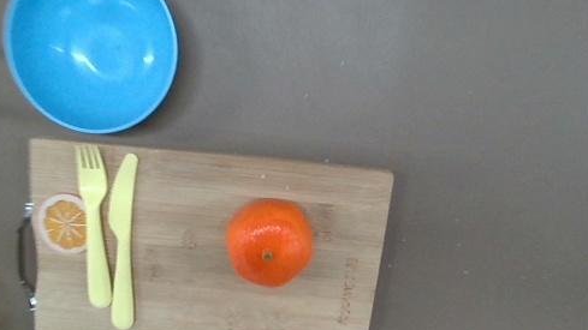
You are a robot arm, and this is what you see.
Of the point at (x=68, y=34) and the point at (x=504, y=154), the point at (x=504, y=154) is lower.
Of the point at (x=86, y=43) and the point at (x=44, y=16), the point at (x=86, y=43) is lower.
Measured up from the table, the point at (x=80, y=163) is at 1.9 cm.
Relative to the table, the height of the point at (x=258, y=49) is 0.0 cm.
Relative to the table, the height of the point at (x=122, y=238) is 1.5 cm.
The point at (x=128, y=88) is 2.0 cm above the table.
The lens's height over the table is 42.4 cm.
